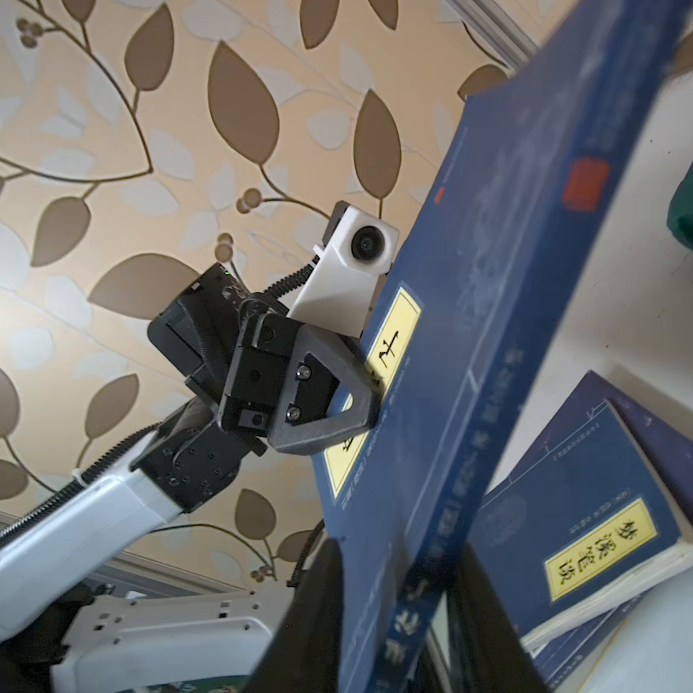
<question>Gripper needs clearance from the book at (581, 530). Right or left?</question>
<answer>Left.</answer>
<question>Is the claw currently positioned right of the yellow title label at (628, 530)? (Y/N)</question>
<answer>N.</answer>
